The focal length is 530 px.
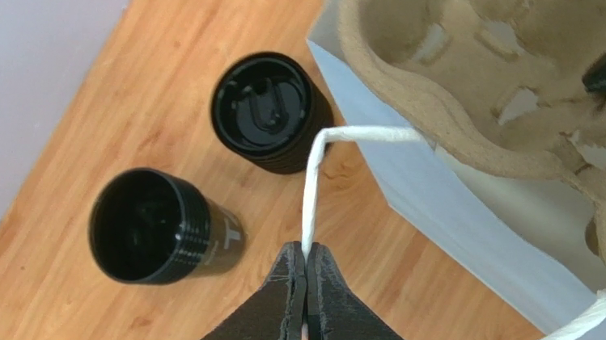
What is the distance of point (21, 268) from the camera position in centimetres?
59.8

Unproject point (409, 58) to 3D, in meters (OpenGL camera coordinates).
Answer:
(0.045, 0.047, -0.224)

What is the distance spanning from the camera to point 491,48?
0.735 ft

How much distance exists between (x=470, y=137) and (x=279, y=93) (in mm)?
292

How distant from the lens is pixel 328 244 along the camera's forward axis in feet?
1.561

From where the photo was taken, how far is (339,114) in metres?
0.501

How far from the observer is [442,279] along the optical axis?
1.423 ft

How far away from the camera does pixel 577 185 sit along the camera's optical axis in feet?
0.564

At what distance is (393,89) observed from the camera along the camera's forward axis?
17.7 centimetres

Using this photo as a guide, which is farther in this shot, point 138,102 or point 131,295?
point 138,102

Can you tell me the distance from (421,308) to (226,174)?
0.753 feet

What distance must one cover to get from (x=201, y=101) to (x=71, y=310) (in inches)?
10.43

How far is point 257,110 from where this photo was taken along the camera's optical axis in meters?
0.452

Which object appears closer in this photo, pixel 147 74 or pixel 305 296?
pixel 305 296

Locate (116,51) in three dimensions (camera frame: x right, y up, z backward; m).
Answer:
(-0.218, 0.138, -0.622)

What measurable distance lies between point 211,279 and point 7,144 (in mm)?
287

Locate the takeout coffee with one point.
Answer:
(149, 228)

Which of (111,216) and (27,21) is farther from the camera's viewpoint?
(27,21)
